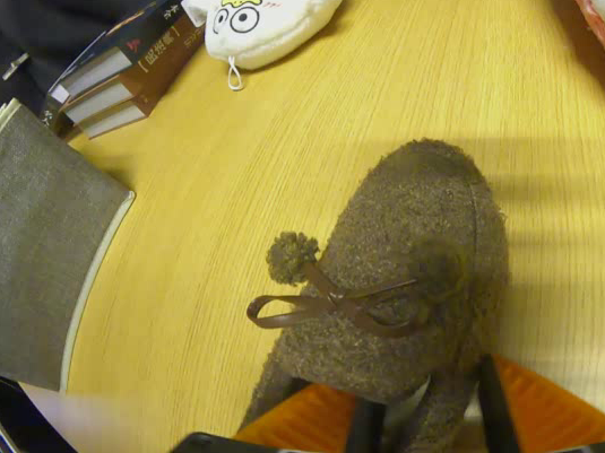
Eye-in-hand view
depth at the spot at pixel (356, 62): 31.7 cm
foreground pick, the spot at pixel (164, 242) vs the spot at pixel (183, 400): the spot at pixel (183, 400)
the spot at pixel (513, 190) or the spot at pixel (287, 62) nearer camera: the spot at pixel (513, 190)
